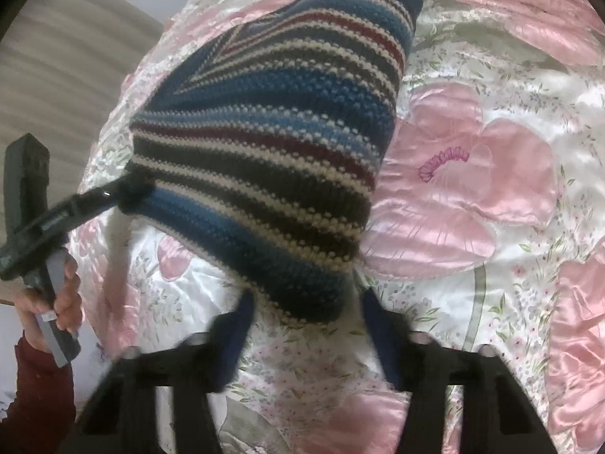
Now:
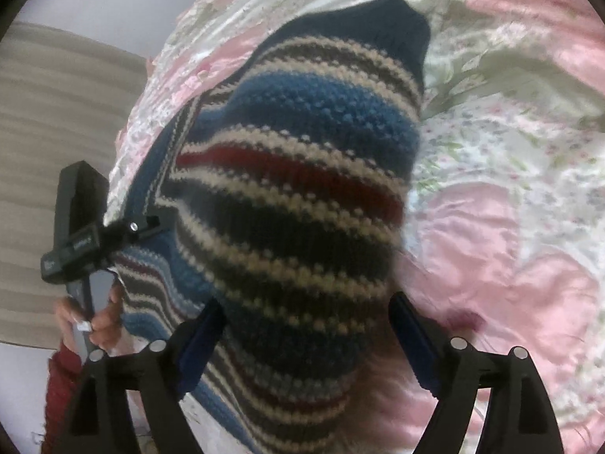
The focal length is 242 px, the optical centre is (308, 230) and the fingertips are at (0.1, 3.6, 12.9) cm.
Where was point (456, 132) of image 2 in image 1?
[436, 56]
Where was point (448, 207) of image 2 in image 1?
[431, 92]
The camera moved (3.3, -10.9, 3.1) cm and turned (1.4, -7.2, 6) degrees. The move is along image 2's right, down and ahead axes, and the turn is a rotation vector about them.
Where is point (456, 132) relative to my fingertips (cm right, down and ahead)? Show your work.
Match in image 1: (436, 56)
Lens distortion: too large to triangulate
Depth ≈ 11.4 cm
Right of the camera ≈ 8.7 cm
Down from the camera ≈ -5.7 cm
Offset = (right, down, depth) - fingertips = (8.7, -5.7, 11.4) - (0.1, 3.6, 12.9) = (8.6, -9.3, -1.5) cm
Is that point where the fingertips would close? no
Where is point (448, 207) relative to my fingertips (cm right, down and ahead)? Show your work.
Match in image 1: (431, 92)
Lens distortion: too large to triangulate
Depth ≈ 11.6 cm
Right of the camera ≈ 7.7 cm
Down from the camera ≈ -1.2 cm
Offset = (right, down, depth) - fingertips = (7.7, -1.2, 11.6) - (0.1, 3.6, 12.9) = (7.6, -4.8, -1.3) cm
Is that point where the fingertips would close? no
